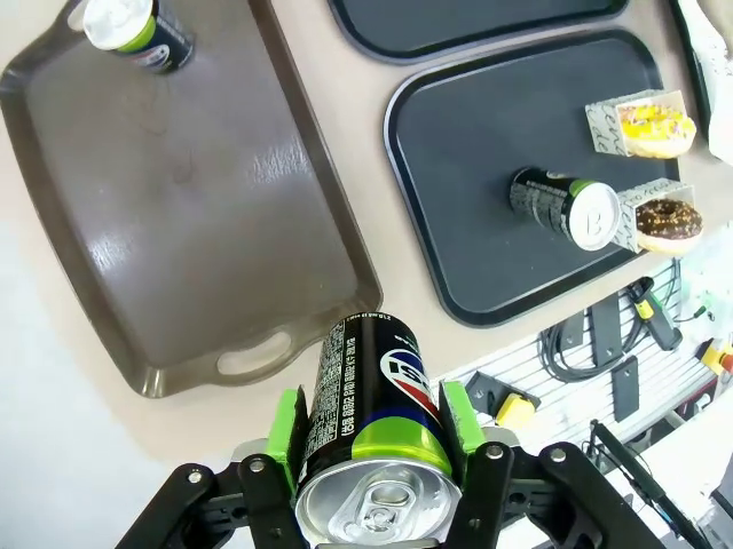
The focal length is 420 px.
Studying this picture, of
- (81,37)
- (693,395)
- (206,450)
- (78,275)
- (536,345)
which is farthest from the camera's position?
(693,395)

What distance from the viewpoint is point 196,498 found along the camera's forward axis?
103mm

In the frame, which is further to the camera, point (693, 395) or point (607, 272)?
point (693, 395)

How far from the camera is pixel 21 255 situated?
0.344m

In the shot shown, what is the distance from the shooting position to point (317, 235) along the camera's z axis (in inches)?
15.01

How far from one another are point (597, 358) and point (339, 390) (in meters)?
0.665

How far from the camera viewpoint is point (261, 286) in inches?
15.39

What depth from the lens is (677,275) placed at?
0.637 m

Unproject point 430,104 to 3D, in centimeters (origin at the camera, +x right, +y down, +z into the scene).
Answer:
(5.7, -15.9, 35.2)

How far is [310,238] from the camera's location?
38.1cm

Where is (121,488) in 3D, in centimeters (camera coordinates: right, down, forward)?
(-36.0, 30.8, 48.1)

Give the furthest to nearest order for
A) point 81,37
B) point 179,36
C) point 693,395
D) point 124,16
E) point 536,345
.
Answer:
point 693,395, point 536,345, point 81,37, point 179,36, point 124,16

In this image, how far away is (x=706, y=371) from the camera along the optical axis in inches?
29.83

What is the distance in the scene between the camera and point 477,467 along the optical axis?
10.6 centimetres

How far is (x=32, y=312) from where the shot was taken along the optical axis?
368 millimetres

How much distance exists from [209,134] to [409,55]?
192 millimetres

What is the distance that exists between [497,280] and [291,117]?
26.0 cm

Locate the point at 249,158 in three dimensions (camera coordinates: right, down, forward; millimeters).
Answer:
(-105, -108, 349)

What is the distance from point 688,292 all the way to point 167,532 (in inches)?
34.70

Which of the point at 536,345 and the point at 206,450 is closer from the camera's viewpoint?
the point at 206,450

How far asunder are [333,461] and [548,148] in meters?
0.377

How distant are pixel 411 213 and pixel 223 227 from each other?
0.571 ft

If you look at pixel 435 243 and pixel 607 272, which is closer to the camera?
pixel 435 243
